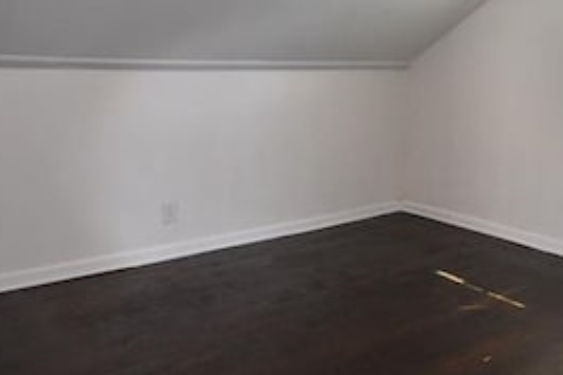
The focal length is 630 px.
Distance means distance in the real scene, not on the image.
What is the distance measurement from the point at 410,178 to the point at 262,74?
5.16 ft

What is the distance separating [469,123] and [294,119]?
1291 millimetres

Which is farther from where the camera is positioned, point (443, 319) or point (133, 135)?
point (133, 135)

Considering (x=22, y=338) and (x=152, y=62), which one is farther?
(x=152, y=62)

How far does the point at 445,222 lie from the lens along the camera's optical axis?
4.78 m

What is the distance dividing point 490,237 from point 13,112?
304 centimetres

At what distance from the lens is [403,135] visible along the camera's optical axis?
5127mm

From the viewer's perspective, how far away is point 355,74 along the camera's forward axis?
189 inches

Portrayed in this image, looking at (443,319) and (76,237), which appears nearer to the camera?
(443,319)

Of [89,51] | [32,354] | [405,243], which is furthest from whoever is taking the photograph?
[405,243]

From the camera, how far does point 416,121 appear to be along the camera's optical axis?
5005 millimetres

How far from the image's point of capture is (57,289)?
3.79 metres

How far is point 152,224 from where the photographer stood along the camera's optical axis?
4163mm

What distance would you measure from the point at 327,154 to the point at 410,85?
3.08 feet

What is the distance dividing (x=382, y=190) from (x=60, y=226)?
2.35 metres

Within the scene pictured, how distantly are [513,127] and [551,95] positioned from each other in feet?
1.30

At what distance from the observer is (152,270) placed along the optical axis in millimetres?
4030

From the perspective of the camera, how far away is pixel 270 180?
4.54 metres

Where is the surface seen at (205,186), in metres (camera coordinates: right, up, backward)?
(-0.45, 0.03, -4.30)

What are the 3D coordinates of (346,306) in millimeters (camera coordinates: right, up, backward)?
(357, -597, -3334)

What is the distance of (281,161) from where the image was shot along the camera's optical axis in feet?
15.0

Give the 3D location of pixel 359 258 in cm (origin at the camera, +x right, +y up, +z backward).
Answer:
(52, -44, -408)

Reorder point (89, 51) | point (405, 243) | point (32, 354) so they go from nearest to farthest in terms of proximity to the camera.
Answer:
point (32, 354)
point (89, 51)
point (405, 243)
